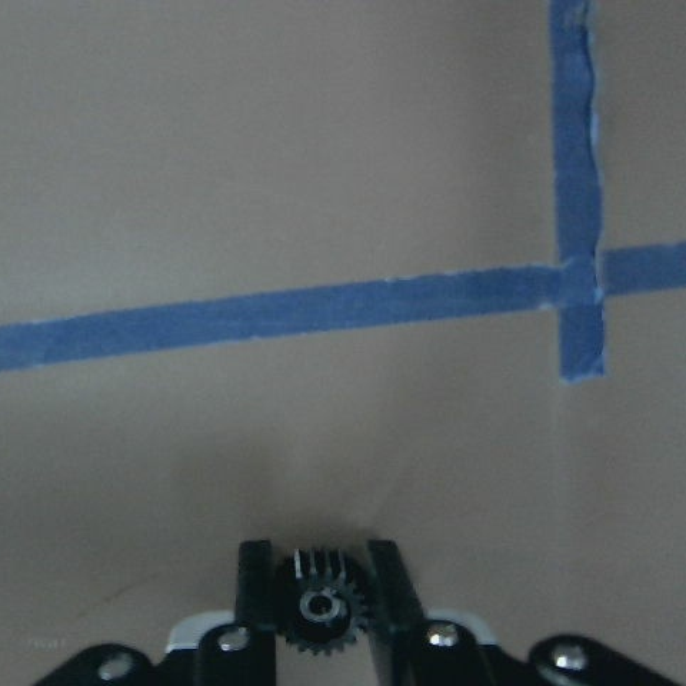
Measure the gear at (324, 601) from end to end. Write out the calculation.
Real size ≈ 1.7 cm
Endpoints: (280, 603), (365, 600)
Size in pixels = √((365 - 280)² + (603 - 600)²) = 85 px
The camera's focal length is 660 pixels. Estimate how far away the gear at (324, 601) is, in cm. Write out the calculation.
Depth = focal length × real size / size in pixels = 660 × 1.7 / 85 = 13.2 cm
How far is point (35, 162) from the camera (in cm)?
13.9
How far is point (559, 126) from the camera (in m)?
0.136
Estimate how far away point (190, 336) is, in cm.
14.6
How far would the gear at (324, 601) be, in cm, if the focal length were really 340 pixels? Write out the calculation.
Depth = focal length × real size / size in pixels = 340 × 1.7 / 85 = 6.8 cm
